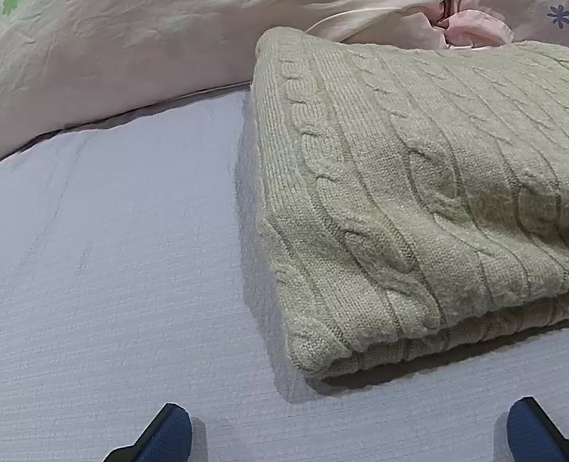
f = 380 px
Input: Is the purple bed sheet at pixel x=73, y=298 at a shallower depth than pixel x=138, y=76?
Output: yep
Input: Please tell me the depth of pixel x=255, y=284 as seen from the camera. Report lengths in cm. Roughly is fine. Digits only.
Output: 15
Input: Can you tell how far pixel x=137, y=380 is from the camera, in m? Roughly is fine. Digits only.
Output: 0.13
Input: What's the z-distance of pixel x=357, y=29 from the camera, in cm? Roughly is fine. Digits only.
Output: 27
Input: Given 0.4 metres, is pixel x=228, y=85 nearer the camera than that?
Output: yep
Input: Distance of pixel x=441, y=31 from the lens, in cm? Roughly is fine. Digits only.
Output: 27
